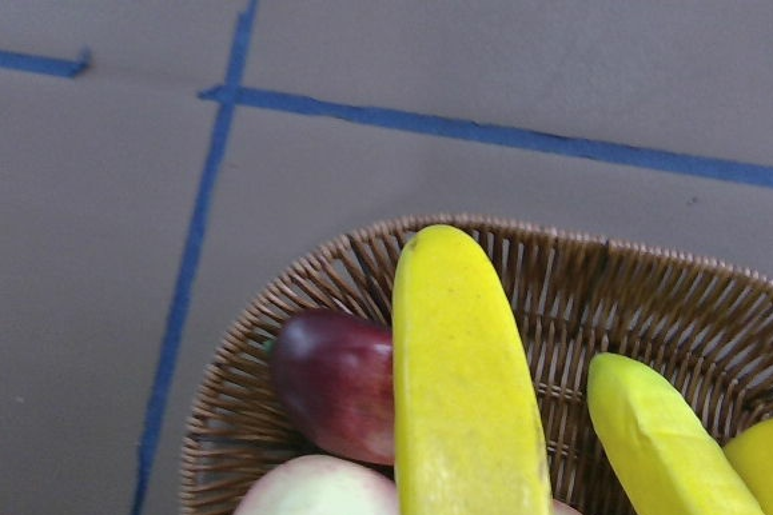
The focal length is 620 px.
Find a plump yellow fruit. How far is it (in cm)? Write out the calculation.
Pixel: (471, 454)
Edge pixels: (395, 441), (541, 428)
Size in the image = √((541 - 395)² + (441 - 428)²) = 147 px
True size ≈ 3.0 cm
Depth = focal length · true size / size in the image = 620 · 3.0 / 147 = 12.7 cm
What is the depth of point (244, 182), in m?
0.325
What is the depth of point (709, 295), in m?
0.259
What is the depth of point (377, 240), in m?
0.270
